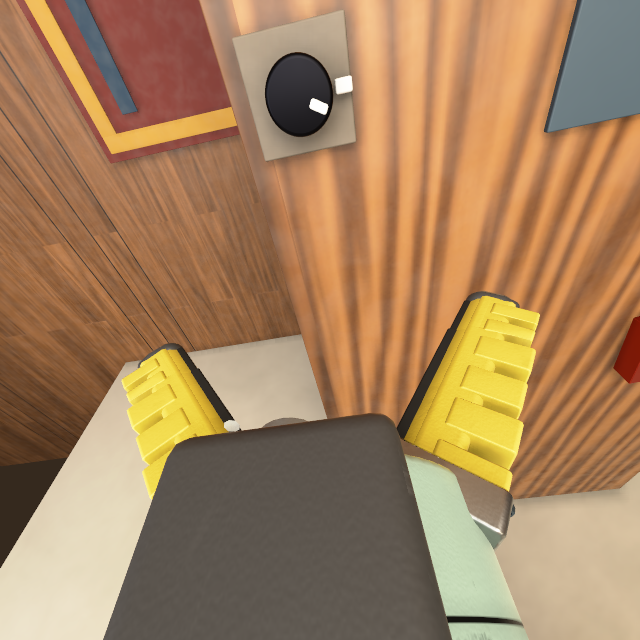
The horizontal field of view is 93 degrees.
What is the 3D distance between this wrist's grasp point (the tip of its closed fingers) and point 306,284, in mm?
316

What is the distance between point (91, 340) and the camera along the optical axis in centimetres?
185.6

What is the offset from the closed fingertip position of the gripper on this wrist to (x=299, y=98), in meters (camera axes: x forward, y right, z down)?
(0.131, -0.019, -0.203)

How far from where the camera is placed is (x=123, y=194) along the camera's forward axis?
1.31m

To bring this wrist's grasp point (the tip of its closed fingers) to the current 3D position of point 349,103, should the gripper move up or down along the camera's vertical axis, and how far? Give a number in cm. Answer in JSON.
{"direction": "up", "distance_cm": 22.2}

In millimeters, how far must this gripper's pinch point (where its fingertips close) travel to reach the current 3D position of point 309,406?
1407

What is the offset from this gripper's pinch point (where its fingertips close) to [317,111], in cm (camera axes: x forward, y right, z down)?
(13.5, -0.4, -19.4)

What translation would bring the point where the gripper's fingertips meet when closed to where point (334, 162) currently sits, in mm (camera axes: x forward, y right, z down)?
(206, 15, -187)

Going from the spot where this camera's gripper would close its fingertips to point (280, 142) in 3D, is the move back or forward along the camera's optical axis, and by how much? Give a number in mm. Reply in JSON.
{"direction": "forward", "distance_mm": 183}

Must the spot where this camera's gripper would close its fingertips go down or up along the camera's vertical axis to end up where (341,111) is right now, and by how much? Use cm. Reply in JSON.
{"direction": "up", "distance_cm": 21.7}

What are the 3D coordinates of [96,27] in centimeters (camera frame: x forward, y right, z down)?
(95.6, -71.1, -93.1)

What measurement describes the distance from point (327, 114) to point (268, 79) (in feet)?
0.18

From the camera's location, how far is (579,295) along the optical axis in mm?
471

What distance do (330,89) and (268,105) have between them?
0.182 feet

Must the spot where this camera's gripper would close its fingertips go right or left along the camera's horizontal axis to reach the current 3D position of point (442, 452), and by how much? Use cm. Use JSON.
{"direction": "right", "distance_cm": 2.7}

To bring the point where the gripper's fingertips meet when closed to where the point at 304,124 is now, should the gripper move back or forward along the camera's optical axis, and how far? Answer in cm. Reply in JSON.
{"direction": "forward", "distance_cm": 14.3}

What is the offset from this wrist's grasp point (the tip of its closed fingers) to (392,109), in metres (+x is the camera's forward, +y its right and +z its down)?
(0.177, 0.073, -0.225)

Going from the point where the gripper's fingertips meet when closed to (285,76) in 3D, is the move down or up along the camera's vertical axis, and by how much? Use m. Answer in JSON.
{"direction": "up", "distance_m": 0.214}

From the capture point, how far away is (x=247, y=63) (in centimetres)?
27.2

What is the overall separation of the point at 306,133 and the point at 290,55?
5.5 centimetres
